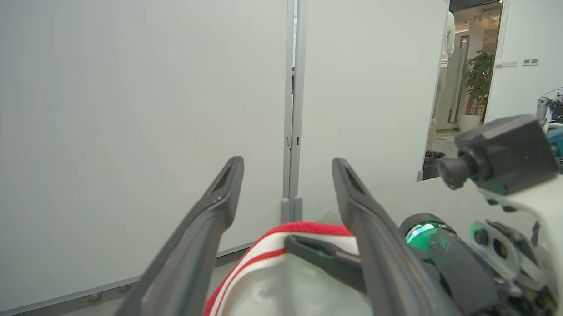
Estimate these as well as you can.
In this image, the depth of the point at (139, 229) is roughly 68 centimeters.
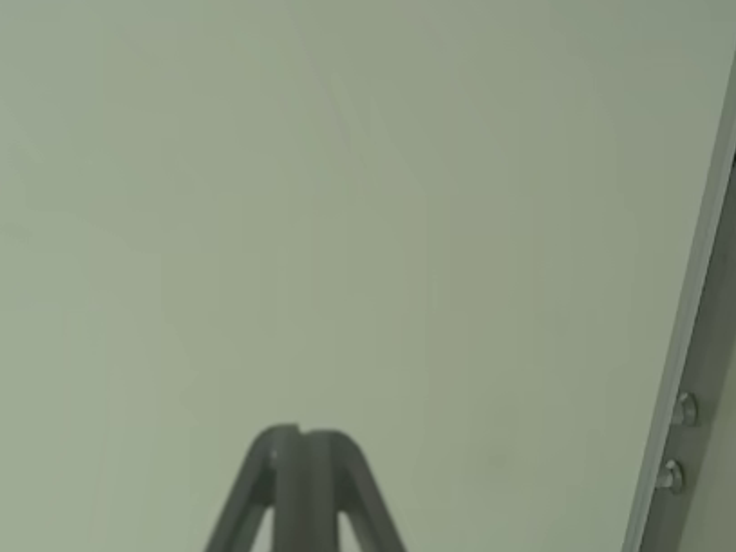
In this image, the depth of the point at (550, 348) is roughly 88 centimeters.
